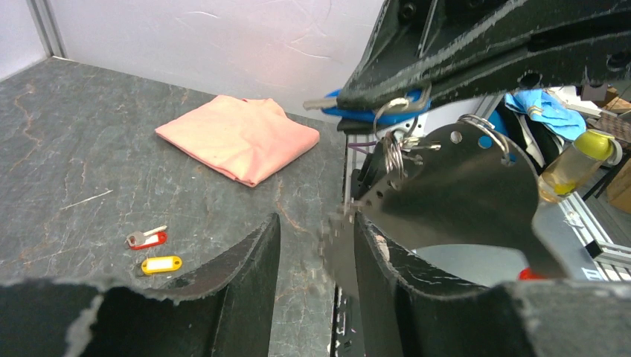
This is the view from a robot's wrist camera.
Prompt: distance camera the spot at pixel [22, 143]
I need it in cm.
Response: Approximately 52.7 cm.

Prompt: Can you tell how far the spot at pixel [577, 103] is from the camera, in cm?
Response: Approximately 112.5 cm.

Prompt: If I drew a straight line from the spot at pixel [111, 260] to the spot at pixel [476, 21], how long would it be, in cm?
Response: Approximately 47.7 cm.

